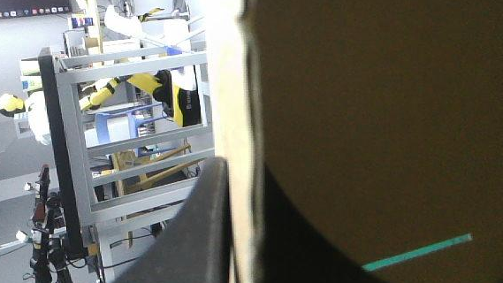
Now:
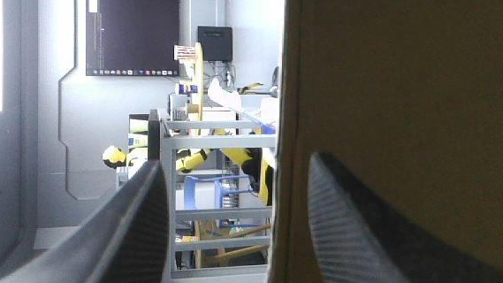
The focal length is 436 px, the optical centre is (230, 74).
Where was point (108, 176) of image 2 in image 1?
[9, 127]
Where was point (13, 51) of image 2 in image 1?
out of view
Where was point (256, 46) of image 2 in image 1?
out of view
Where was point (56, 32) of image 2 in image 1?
out of view
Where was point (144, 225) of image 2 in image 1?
on the gripper
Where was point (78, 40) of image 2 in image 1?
out of view
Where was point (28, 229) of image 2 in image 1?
out of view
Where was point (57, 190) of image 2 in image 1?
out of view
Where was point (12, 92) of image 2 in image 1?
out of view
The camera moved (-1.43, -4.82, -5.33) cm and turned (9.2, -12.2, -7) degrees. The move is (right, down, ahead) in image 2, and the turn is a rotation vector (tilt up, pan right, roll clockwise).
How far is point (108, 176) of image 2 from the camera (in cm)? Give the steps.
Match in image 1: (9, 127)
Lens distortion: small
Corrected for the turn = (9, 127) rotated by (-9.2, 12.2, 7) degrees = (103, 172)
Shift in x = 103 - 108 = -5 px, too small to triangulate
Depth ≈ 516.3 cm
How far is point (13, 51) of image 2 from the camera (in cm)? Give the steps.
Match in image 1: out of view, so can't triangulate
Depth ≈ 425.5 cm
